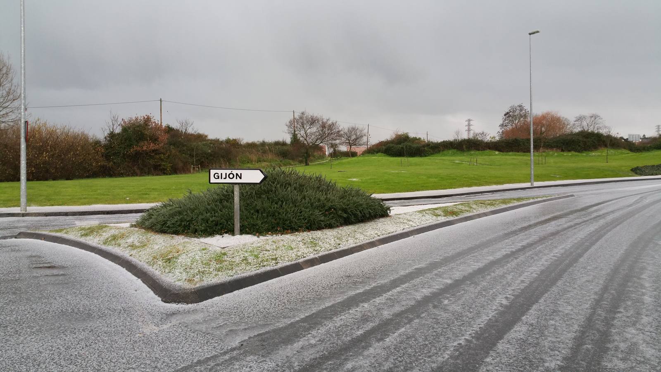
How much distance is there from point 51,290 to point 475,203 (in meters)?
12.6

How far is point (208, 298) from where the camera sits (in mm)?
5000

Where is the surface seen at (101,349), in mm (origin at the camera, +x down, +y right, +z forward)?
(1385, -1937, 3504)

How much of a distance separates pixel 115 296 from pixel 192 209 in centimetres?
369

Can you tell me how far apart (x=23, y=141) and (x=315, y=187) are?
489 inches

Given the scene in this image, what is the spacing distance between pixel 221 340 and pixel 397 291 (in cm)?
227

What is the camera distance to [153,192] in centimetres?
2133

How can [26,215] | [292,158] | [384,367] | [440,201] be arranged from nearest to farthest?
[384,367] → [26,215] → [440,201] → [292,158]

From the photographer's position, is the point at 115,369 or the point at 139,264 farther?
the point at 139,264

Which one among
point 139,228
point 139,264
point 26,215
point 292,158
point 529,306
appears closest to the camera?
point 529,306

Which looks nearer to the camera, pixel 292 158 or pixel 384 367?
pixel 384 367

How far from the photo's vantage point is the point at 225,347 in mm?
3527

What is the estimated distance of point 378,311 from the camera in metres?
4.36

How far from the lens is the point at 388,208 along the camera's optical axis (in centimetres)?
1098

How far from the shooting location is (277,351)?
3445 millimetres

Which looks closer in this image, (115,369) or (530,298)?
(115,369)

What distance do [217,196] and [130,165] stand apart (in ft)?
120

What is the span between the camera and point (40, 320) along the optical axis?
4207mm

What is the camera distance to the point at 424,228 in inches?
389

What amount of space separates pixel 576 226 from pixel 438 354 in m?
8.73

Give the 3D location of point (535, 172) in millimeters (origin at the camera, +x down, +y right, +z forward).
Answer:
(-1324, 19626, 39656)

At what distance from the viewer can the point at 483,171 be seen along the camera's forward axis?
129ft

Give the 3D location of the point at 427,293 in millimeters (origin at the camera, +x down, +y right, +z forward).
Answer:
(1292, 1173, 4996)
